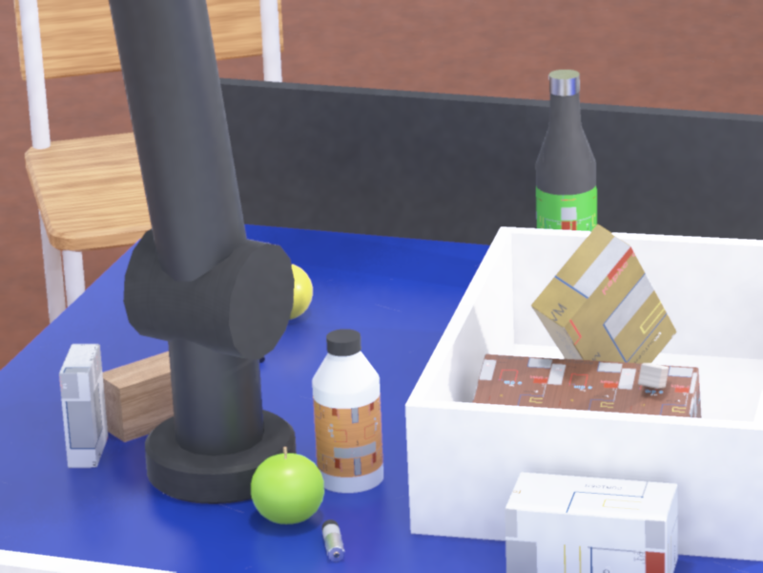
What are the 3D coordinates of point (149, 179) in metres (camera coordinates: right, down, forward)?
(-0.195, -0.090, 2.321)

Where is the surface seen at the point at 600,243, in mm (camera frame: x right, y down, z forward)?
(192, -38, 2423)

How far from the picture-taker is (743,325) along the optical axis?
2627 mm

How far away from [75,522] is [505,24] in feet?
13.536

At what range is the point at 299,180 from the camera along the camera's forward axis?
3.089 m

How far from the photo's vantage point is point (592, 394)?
240.8cm

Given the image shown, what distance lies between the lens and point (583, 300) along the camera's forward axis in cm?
240.4

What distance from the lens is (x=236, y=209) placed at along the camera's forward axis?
2348mm

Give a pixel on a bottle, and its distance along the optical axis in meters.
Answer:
(347, 416), 2.395 meters

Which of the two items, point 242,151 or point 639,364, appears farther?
point 242,151

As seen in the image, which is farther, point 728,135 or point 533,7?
point 533,7

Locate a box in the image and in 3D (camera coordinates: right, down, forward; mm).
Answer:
(604, 305), at (196, 16, 2431)

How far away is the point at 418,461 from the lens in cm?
232.2

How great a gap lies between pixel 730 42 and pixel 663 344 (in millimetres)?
3741

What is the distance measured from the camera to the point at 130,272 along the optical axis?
2.386 m

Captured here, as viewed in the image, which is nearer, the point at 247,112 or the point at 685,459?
the point at 685,459

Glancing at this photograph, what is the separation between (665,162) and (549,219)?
233mm

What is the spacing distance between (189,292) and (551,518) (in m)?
0.373

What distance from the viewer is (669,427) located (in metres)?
2.254
